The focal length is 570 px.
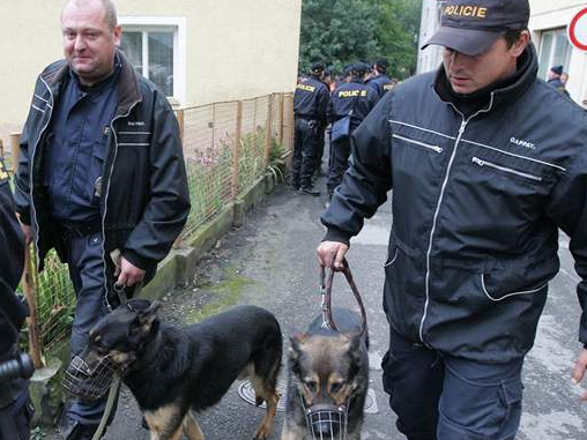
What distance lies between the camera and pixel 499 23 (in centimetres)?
200

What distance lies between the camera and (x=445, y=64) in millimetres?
2144

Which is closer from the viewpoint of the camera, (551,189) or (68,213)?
(551,189)

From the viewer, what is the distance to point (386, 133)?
245cm

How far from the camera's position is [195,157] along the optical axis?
21.0ft

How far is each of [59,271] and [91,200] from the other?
128cm

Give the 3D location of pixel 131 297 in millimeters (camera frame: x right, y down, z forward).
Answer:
(-853, 407, 2941)

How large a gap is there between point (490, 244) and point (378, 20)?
3722 cm

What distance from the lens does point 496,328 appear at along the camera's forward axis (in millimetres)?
2147

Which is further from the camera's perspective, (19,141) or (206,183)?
(206,183)

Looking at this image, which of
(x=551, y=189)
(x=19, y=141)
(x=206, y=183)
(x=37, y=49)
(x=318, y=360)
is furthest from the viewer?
(x=37, y=49)

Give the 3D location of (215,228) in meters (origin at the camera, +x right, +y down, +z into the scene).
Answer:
(-0.95, 0.10, 6.85)

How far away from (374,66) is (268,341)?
9.55 metres

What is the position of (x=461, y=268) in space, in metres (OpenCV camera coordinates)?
(0.64, 0.18, 2.16)

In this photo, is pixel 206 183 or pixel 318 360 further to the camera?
pixel 206 183

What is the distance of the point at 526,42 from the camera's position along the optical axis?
2.09 metres

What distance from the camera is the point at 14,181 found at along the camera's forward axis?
299 cm

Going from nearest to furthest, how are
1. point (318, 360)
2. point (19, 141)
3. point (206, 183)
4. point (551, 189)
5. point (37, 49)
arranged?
point (551, 189) → point (318, 360) → point (19, 141) → point (206, 183) → point (37, 49)

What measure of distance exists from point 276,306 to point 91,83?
3.04 meters

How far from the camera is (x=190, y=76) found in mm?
11916

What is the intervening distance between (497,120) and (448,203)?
342mm

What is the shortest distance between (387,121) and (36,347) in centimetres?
234

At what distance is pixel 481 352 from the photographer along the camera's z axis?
7.06 feet
